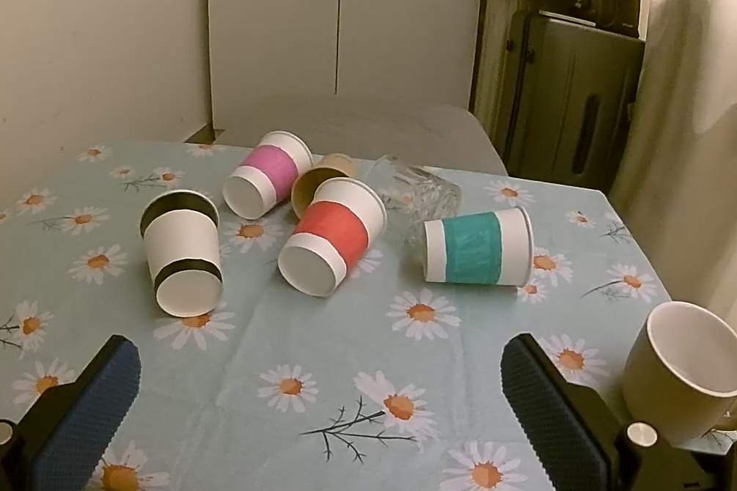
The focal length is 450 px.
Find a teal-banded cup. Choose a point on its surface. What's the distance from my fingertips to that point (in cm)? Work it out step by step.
Where the fingertips would meet: at (321, 341), depth ~ 12.9 cm
Teal-banded cup: at (479, 248), depth ~ 35.7 cm
Forward = object depth - fingertip depth = 35.7 - 12.9 = 22.8 cm
Right of the fingertips ~ 13.3 cm
Down from the fingertips ~ -1.1 cm
Total distance = sqrt(forward**2 + right**2 + down**2) = sqrt(22.8**2 + 13.3**2 + (-1.1)**2) = 26.4 cm
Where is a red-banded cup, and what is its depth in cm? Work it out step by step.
Pixel: (345, 218)
Edges: (302, 291), (365, 184)
Span in pixels = sqrt((365 - 302)**2 + (291 - 184)**2) = 124 px
Real span ~ 11.0 cm
Distance from the camera = focal length * real span / span in pixels = 450 * 11.0 / 124 = 39.9 cm
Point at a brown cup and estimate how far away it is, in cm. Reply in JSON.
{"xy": [336, 165], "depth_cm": 45.7}
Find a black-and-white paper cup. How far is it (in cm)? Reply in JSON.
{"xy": [177, 224], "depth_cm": 35.4}
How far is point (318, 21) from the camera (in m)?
1.52
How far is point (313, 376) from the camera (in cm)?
30.2
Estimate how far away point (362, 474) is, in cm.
23.4
